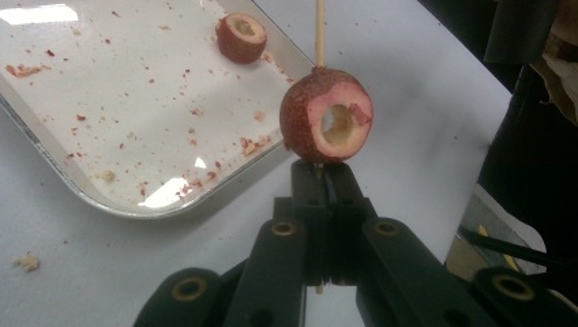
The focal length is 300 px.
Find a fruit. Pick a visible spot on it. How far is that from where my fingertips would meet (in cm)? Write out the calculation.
Where the fingertips would meet: at (314, 183), depth ~ 11.4 cm
Fruit: at (241, 33), depth ~ 17.5 cm
Ahead = object depth - fingertip depth = 17.5 - 11.4 = 6.1 cm
Right of the fingertips ~ -3.8 cm
Down from the fingertips ~ -8.5 cm
Straight-line distance = sqrt(ahead**2 + right**2 + down**2) = sqrt(6.1**2 + (-3.8)**2 + (-8.5)**2) = 11.1 cm
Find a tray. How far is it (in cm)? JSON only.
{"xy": [147, 117], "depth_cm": 14.0}
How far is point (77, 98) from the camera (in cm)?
12.9
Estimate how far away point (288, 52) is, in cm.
19.7
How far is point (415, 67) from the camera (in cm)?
30.5
